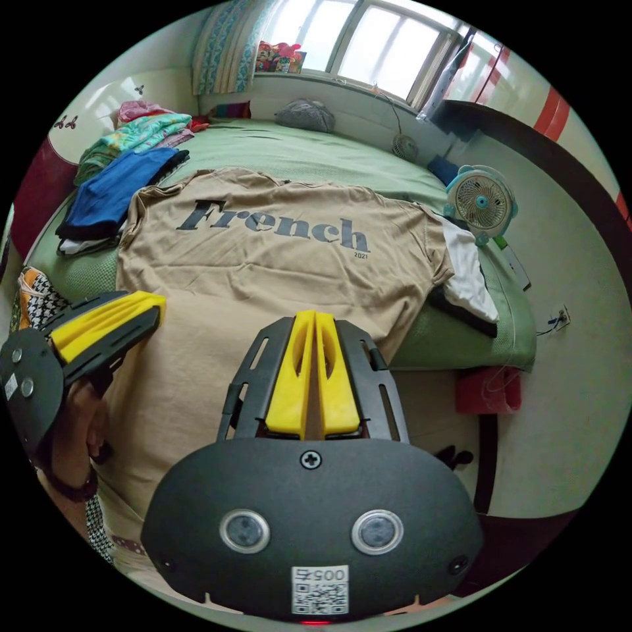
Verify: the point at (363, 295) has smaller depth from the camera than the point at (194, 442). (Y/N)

N

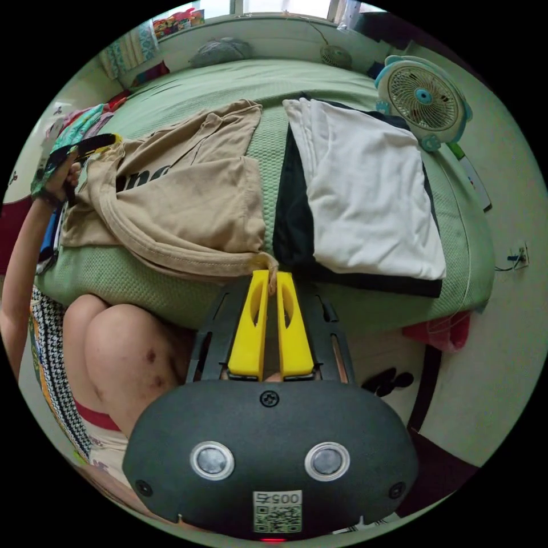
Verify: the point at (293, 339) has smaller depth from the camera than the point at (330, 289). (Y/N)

Y

